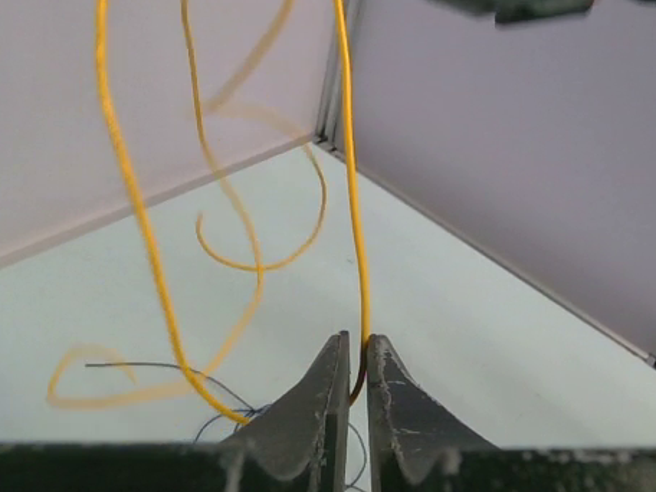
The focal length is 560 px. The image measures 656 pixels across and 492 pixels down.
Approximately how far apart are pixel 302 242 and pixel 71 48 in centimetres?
34.4

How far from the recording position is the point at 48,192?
0.679 m

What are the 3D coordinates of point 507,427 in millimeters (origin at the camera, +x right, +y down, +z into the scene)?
(196, 199, 591)

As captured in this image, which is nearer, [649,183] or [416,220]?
[649,183]

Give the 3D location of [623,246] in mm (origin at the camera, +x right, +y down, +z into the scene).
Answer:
(407, 1, 748)

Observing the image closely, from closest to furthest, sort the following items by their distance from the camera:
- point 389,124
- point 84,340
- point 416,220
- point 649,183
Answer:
point 84,340 → point 649,183 → point 416,220 → point 389,124

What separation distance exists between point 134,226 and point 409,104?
0.455m

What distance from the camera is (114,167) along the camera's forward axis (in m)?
0.733

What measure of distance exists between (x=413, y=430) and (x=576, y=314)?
78.8cm

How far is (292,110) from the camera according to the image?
3.090 ft

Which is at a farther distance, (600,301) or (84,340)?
(600,301)

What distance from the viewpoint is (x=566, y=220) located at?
79.2 cm

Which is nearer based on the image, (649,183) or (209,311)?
(209,311)

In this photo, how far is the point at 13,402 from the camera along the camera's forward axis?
0.526 meters

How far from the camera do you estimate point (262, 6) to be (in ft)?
2.540

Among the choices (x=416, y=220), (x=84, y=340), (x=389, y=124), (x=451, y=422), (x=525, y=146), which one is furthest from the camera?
(x=389, y=124)

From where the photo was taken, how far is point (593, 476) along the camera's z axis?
3.2 cm

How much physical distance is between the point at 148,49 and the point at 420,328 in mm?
460

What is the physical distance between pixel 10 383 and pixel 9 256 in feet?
0.616

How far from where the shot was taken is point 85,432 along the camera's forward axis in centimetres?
51.5

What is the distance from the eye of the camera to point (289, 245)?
2.483ft

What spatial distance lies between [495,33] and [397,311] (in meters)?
0.398

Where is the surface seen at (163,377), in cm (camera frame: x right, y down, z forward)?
(-16.6, 13.4, 57.1)
